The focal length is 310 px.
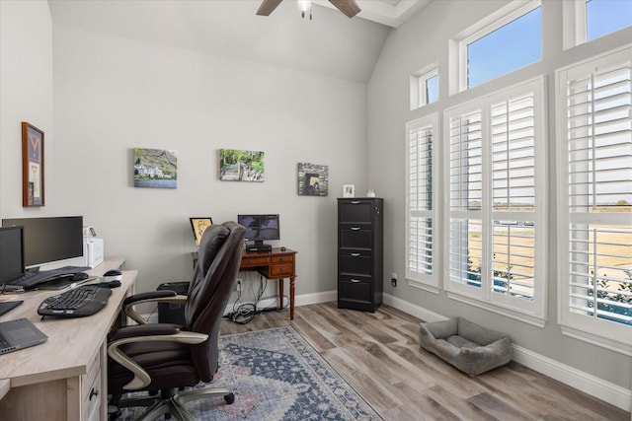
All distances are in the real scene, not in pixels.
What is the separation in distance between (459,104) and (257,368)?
305 cm

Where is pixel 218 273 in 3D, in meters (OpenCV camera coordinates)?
(-0.49, 0.32, 1.58)

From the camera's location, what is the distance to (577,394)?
2.14 m

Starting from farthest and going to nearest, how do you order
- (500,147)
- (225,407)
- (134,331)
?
(500,147)
(225,407)
(134,331)

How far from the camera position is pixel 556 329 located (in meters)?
2.34

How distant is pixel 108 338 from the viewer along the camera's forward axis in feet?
5.41

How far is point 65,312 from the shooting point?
1482mm

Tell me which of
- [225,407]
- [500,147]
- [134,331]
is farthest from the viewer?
[500,147]

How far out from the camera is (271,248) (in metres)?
3.64

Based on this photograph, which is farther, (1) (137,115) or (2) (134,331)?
(1) (137,115)

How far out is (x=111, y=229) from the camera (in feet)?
10.8

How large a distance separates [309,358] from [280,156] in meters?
2.45

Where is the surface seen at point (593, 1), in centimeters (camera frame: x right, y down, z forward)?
(198, -149, 224)

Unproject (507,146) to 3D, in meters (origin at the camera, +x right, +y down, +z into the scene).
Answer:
(1.60, -0.54, 2.63)

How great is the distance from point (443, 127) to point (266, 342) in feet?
9.23

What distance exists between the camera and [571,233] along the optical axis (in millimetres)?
2248

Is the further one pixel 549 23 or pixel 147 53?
pixel 147 53

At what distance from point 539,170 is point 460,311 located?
4.96 ft

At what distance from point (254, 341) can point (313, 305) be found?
127 cm

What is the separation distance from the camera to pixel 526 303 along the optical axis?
2.51 meters

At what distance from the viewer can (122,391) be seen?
156 centimetres

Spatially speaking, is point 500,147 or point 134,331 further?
point 500,147

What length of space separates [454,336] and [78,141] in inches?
164
